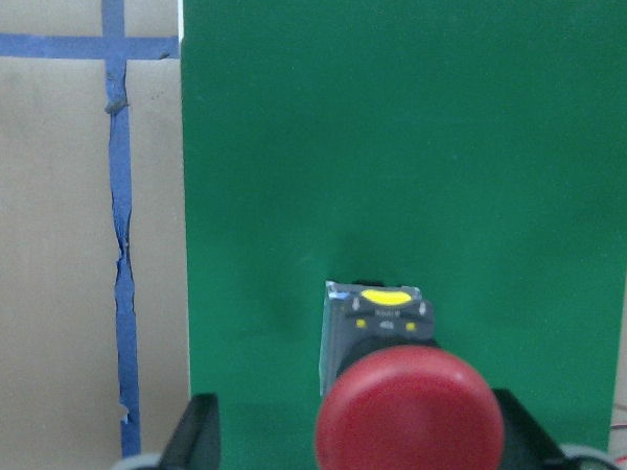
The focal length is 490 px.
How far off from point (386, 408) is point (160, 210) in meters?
0.156

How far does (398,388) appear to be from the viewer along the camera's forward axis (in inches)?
4.60

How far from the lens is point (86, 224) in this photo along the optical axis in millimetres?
233

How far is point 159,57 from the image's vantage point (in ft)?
0.730

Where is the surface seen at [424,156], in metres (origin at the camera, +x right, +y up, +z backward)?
(0.037, 0.026, -0.160)

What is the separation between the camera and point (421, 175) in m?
0.161

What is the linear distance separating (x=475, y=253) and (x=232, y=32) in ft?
0.352

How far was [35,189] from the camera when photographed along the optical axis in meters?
0.231

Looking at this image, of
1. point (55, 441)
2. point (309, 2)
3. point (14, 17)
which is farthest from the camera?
point (55, 441)

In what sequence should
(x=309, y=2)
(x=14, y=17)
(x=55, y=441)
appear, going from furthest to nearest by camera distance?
(x=55, y=441) > (x=14, y=17) > (x=309, y=2)

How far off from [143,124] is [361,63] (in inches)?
4.67

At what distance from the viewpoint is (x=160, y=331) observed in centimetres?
24.1

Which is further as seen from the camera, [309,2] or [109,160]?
[109,160]

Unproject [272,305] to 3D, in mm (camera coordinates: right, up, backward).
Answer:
(-14, -24, -166)

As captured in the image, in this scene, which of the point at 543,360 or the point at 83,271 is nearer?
the point at 543,360

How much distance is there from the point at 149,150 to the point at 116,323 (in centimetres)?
8.7

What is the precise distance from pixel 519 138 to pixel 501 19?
3.8cm

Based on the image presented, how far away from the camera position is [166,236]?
0.235 metres

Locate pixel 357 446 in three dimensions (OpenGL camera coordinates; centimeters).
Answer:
(1.1, -5.1, -11.8)

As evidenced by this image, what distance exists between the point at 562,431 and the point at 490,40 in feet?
0.455

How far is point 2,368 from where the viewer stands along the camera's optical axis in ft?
0.799

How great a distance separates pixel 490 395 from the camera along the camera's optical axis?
4.81 inches
